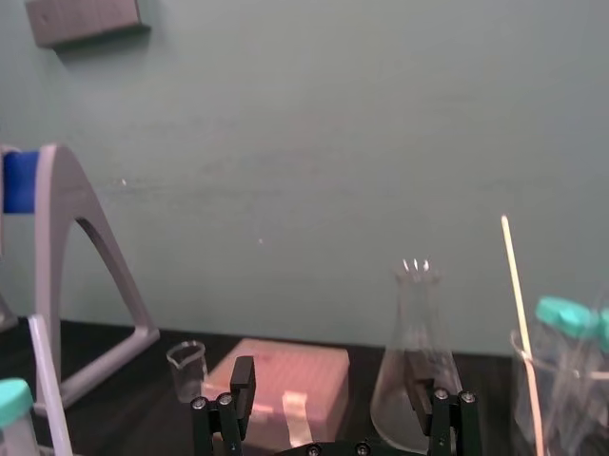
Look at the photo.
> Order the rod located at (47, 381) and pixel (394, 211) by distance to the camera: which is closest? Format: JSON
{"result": "rod located at (47, 381)"}
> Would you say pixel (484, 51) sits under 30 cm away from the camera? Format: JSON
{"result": false}
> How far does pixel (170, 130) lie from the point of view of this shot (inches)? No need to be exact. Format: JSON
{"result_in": 30}
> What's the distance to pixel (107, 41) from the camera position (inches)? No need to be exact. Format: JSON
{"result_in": 30}
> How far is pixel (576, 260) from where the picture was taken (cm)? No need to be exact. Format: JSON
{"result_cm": 60}
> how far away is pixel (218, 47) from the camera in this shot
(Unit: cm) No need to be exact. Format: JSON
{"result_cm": 69}
